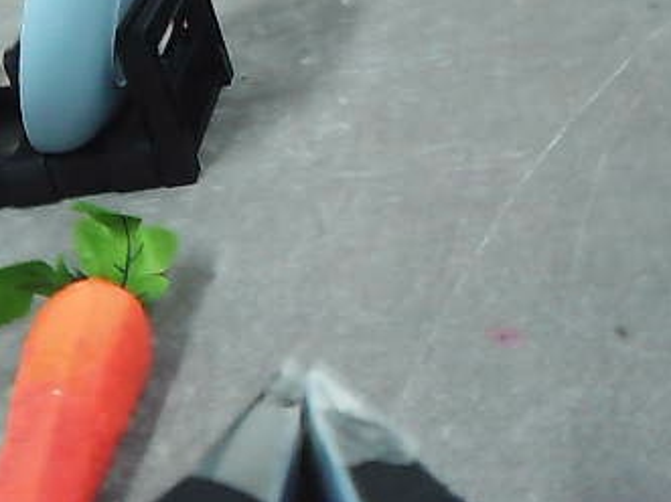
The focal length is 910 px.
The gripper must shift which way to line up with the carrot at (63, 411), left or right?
left
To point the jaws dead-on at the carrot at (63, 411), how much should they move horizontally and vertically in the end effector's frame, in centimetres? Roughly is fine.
left 7, down 8
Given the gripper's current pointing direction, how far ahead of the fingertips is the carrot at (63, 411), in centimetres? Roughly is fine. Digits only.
12
